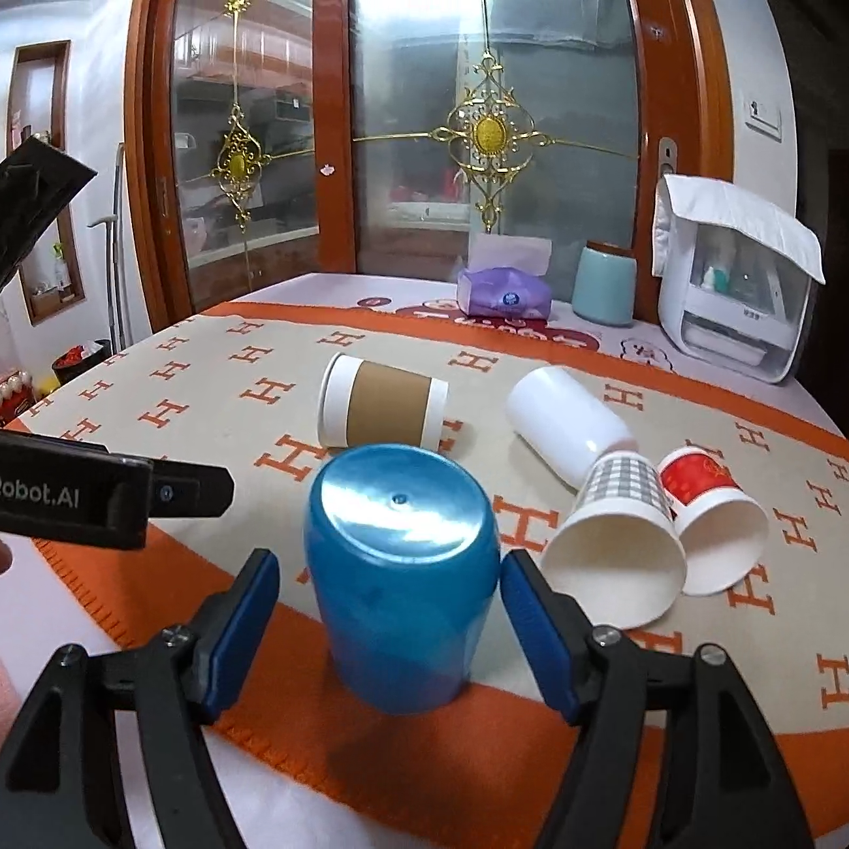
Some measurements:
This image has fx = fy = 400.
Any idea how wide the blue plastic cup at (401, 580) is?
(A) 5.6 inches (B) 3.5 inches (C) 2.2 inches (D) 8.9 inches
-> C
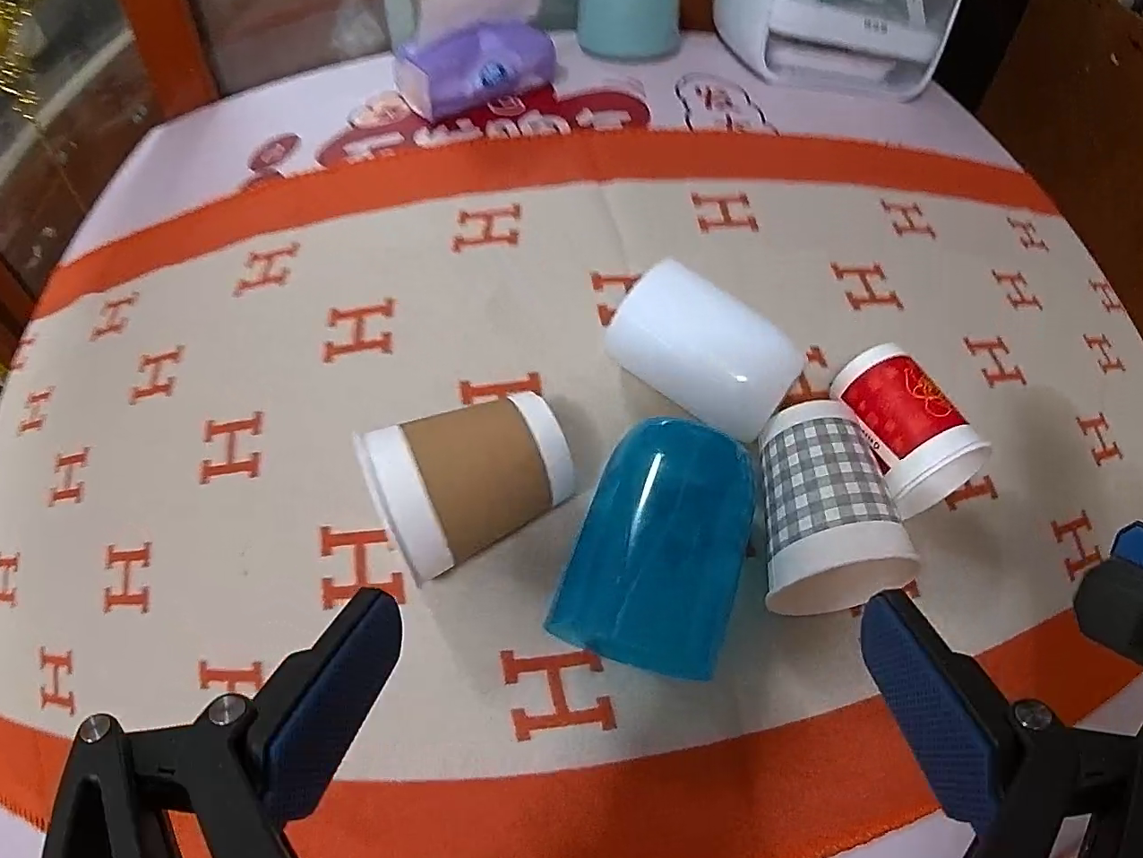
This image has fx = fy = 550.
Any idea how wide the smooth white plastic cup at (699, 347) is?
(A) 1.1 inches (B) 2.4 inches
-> B
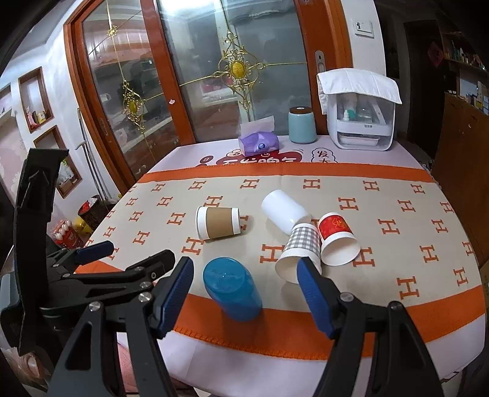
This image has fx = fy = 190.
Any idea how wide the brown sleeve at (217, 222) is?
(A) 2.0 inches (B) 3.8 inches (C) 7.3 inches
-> A
